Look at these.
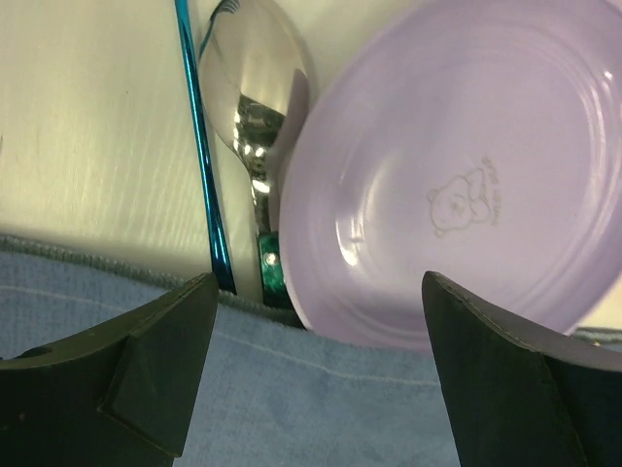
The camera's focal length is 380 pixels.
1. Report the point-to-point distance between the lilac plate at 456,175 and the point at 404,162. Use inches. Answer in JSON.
{"answer_in": 1.2}
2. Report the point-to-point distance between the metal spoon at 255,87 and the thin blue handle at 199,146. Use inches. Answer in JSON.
{"answer_in": 1.3}
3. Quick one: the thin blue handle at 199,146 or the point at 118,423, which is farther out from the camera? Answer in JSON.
{"answer": "thin blue handle at 199,146"}
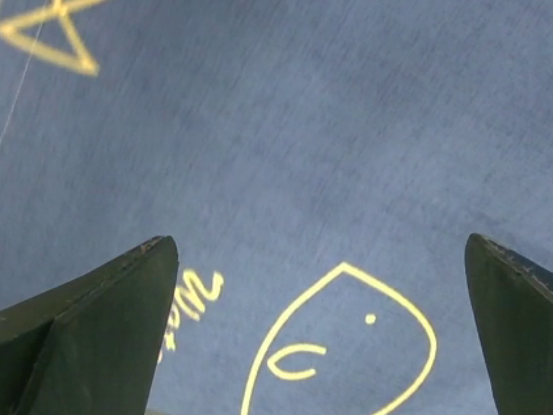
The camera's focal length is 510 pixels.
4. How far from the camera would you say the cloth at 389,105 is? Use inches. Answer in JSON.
{"answer_in": 10.7}
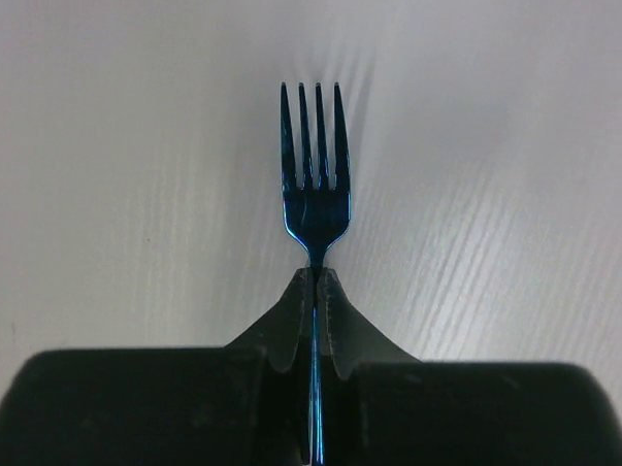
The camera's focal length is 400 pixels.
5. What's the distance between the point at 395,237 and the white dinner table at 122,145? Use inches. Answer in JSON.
{"answer_in": 4.1}
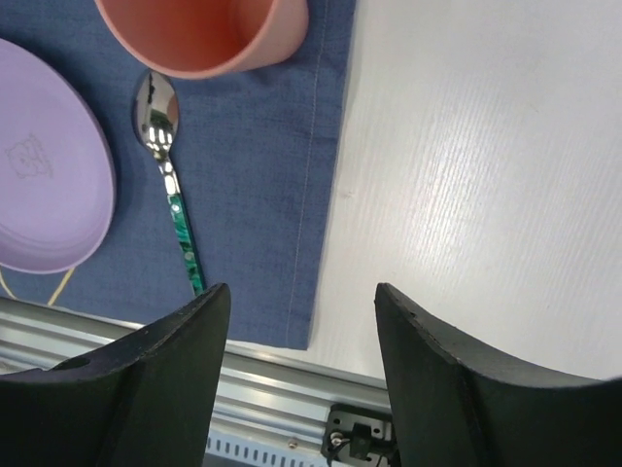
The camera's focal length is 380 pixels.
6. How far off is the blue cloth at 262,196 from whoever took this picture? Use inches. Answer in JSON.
{"answer_in": 12.4}
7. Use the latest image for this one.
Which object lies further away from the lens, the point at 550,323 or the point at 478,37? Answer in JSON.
{"answer": "point at 550,323"}
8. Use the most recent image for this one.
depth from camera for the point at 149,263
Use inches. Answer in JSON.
{"answer_in": 14.1}
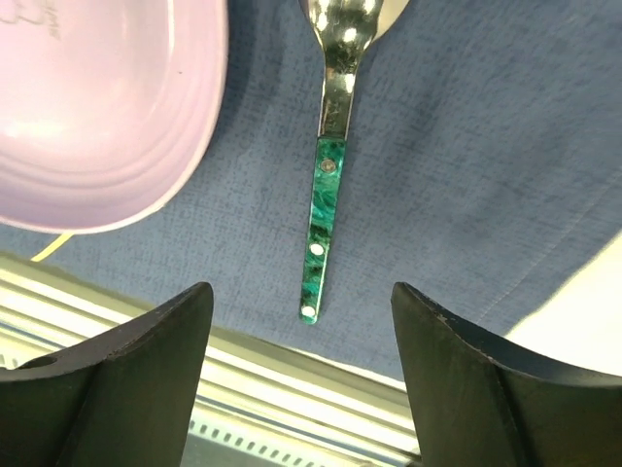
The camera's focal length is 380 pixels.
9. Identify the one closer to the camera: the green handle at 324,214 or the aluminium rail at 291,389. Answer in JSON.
{"answer": "green handle"}
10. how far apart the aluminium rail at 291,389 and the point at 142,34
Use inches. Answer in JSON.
{"answer_in": 9.4}
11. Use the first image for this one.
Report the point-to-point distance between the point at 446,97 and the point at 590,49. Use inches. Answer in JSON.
{"answer_in": 3.1}
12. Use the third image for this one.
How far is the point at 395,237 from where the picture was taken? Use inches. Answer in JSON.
{"answer_in": 5.9}
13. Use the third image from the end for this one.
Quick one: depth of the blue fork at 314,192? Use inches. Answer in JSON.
{"answer_in": 5.3}
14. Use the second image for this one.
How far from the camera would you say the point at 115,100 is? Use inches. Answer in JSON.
{"answer_in": 10.4}
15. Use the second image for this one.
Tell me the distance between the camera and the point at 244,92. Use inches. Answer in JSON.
{"answer_in": 10.5}
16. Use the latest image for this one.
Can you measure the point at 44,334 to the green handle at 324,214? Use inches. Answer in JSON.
{"answer_in": 9.9}
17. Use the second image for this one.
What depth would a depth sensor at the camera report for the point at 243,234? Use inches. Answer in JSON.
{"answer_in": 11.8}
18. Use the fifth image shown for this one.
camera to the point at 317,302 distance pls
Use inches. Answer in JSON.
{"answer_in": 8.4}
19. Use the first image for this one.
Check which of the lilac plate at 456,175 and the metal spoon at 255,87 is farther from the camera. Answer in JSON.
{"answer": "lilac plate"}
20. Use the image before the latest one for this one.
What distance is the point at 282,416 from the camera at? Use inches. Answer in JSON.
{"answer_in": 15.9}
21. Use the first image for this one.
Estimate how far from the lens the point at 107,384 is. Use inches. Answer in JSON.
{"answer_in": 2.9}
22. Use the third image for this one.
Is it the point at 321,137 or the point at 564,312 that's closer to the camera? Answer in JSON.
{"answer": "point at 321,137"}
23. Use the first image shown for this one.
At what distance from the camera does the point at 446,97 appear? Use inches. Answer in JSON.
{"answer_in": 6.9}
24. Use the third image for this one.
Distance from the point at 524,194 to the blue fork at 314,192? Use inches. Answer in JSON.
{"answer_in": 3.0}
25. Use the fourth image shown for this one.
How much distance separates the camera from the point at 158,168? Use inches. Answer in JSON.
{"answer_in": 12.6}
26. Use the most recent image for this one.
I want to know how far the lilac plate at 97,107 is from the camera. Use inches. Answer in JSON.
{"answer_in": 6.6}
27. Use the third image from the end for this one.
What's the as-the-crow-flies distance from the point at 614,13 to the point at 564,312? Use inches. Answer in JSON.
{"answer_in": 4.1}
